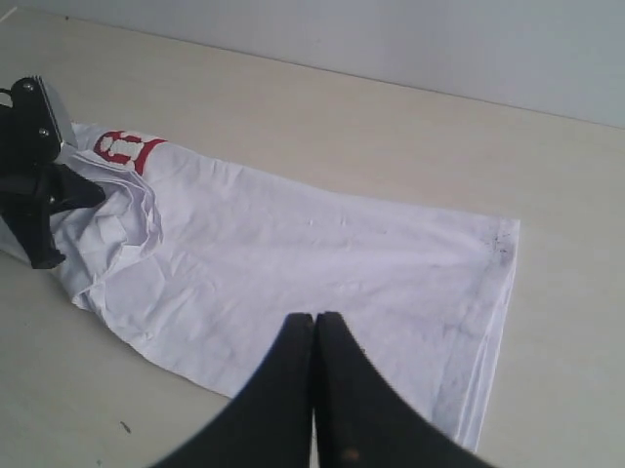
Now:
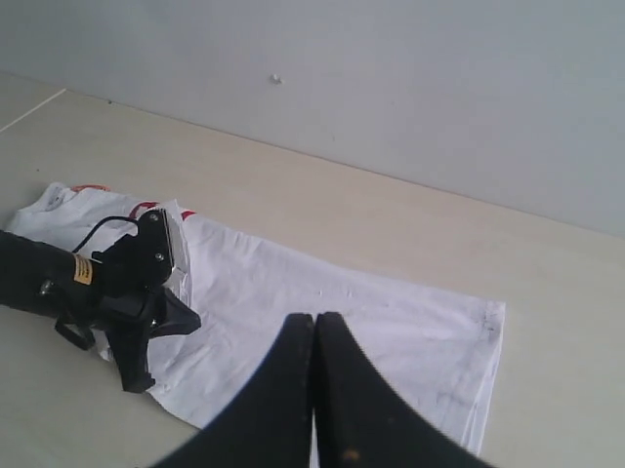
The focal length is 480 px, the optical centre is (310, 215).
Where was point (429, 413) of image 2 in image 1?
[434, 348]
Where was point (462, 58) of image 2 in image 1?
out of view
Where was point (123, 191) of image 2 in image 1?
[87, 121]
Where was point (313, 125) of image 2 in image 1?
[294, 26]
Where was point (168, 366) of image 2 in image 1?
[148, 312]
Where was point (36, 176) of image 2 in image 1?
out of view
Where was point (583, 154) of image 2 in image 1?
[616, 36]
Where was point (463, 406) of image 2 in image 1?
[472, 338]
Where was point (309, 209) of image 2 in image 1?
[294, 127]
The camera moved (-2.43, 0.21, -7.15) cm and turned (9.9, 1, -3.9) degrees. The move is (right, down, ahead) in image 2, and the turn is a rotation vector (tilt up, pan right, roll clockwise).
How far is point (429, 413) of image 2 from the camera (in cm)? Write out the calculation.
Same point in image 1: (434, 348)
Lens distortion: small
Corrected for the turn = (434, 348) rotated by (-9.9, -1, 3.9) degrees = (420, 451)
Disparity in y = 451 - 413 = 38 px
Pixels from centre = 451 - 215 = 236 px
Depth = (focal length * move down - pixels from centre * move ahead) / disparity = (480 * 0.21 - 236 * (-7.15)) / 38 = (100.8 - (-1687.4)) / 38 = 1788.2 / 38 = 47.1 cm
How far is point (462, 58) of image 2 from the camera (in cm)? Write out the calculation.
Same point in image 1: out of view, so can't triangulate
Depth: about 52.3 cm
